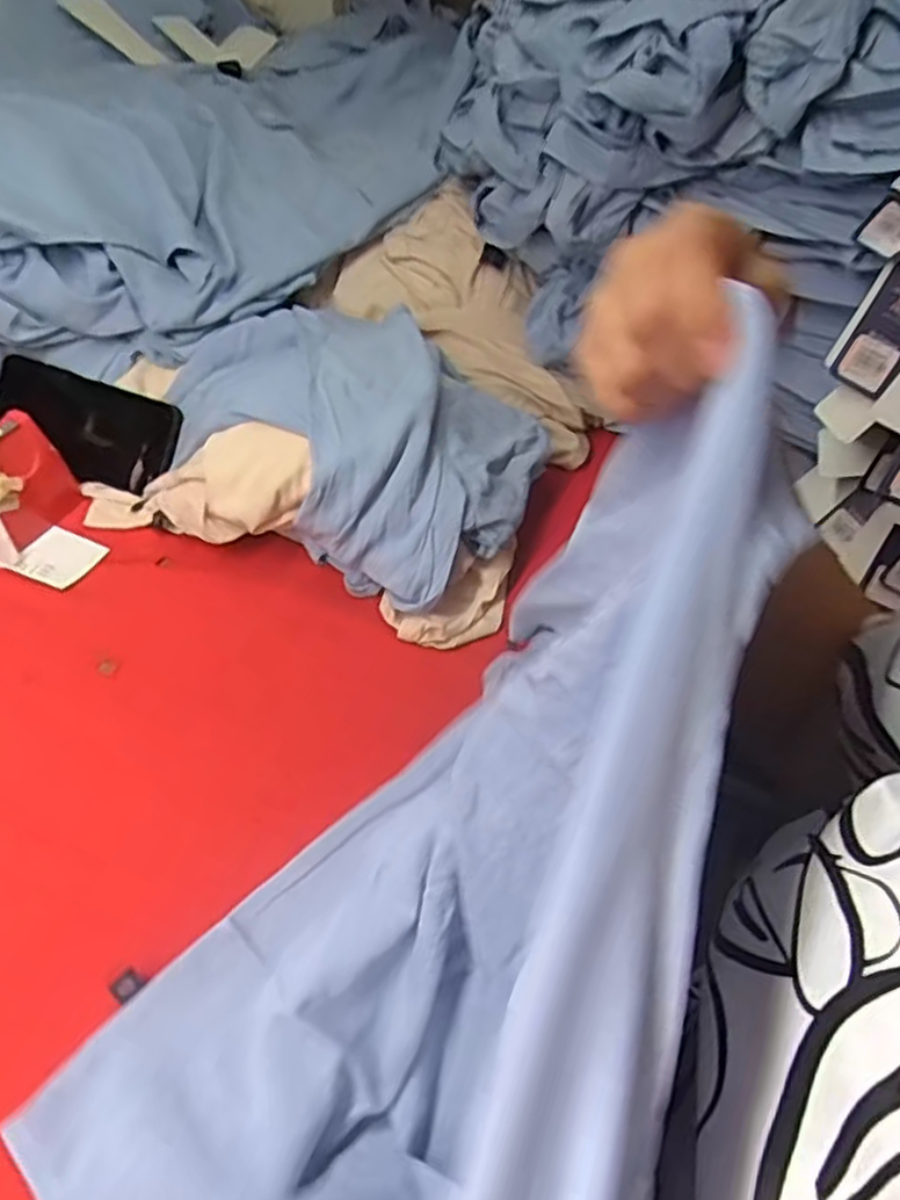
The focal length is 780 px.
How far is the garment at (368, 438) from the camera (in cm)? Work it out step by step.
Edges: (212, 334), (506, 544)
True size ≈ 29.3 cm
Size in pixels = √((506 − 212)² + (544 − 334)²) = 361 px
Distance = focal length × true size ÷ size in pixels = 780 × 29.3 ÷ 361 = 63.3 cm
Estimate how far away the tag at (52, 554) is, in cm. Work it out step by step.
Edges: (6, 569), (109, 550)
True size ≈ 8.1 cm
Size in pixels = √((109 − 6)² + (569 − 550)²) = 105 px
Distance = focal length × true size ÷ size in pixels = 780 × 8.1 ÷ 105 = 60.2 cm
